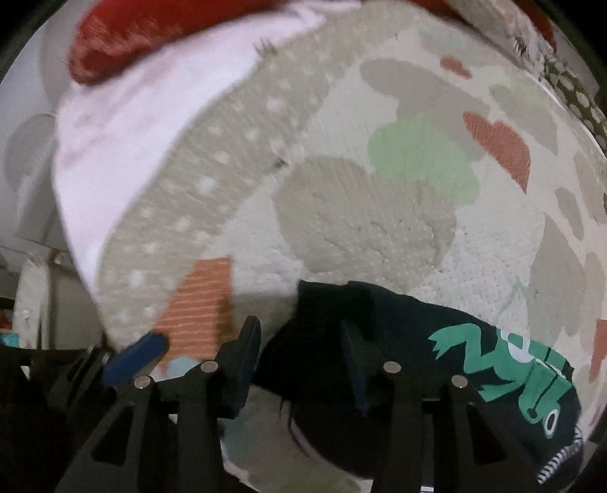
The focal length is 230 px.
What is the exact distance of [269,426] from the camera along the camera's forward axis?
0.413 feet

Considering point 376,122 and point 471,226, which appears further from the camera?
point 376,122

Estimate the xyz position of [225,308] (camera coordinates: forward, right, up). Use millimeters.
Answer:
(142, -47, -30)

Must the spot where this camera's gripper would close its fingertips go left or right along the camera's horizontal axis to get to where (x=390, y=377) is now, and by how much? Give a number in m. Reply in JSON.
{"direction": "right", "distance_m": 0.031}

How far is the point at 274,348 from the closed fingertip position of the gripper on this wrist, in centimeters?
2.3

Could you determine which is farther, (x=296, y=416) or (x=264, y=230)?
(x=264, y=230)

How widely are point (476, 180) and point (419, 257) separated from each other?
0.088 meters

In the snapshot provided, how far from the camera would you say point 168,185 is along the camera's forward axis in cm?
16.8

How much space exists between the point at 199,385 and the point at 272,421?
0.089 m

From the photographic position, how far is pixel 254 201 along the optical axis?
15.7 cm

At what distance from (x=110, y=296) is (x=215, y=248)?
0.391 ft

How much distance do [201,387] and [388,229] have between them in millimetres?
133

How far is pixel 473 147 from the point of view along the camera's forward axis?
0.141 meters

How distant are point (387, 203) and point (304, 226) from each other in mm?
58

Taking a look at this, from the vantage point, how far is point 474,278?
0.407 feet

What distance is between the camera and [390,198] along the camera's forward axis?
0.144 meters

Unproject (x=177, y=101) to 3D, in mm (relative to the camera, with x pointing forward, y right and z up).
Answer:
(208, -150, 198)

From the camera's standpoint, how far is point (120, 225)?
16.7 centimetres

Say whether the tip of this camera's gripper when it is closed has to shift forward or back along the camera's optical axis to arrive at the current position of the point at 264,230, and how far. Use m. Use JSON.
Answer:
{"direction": "forward", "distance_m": 0.022}

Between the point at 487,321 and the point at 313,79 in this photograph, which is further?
the point at 313,79

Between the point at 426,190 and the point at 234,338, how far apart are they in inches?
6.43

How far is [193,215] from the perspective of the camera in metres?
0.160

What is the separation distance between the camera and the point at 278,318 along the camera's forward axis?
5.46 inches

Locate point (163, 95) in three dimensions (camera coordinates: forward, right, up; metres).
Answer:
(0.222, -0.190, 0.231)

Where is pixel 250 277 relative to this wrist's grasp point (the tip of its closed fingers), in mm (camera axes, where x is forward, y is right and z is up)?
(16, -32, 26)
